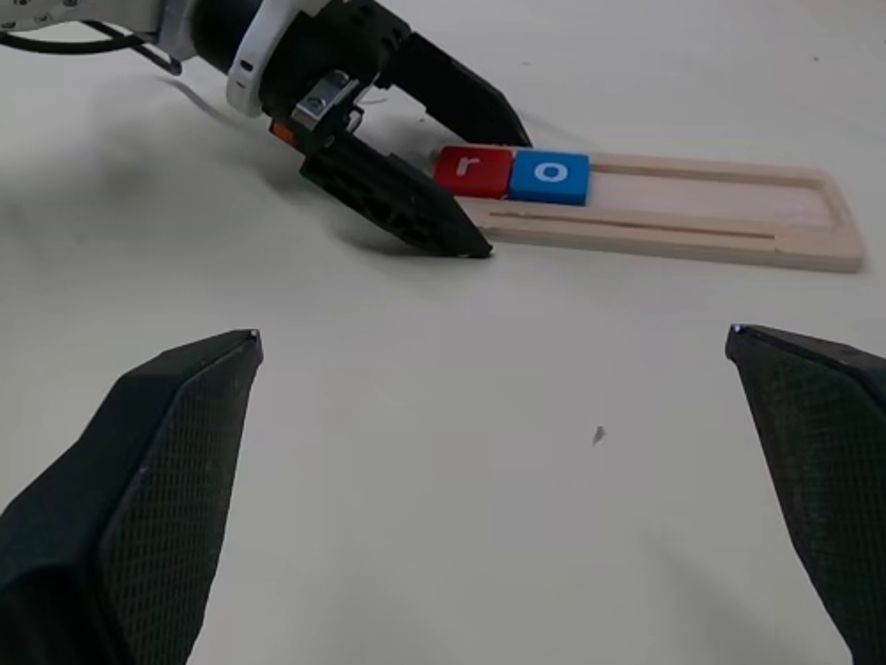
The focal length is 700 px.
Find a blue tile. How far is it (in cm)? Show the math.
Pixel: (547, 175)
Endpoints: (513, 173), (589, 181)
Size in pixels = sqrt((589 - 513)^2 + (181 - 173)^2) = 76 px
Physical size ≈ 3.0 cm
Depth = focal length * physical size / size in pixels = 700 * 3.0 / 76 = 27.6 cm
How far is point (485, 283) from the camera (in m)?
0.246
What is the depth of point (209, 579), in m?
0.081
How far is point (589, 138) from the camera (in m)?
0.312
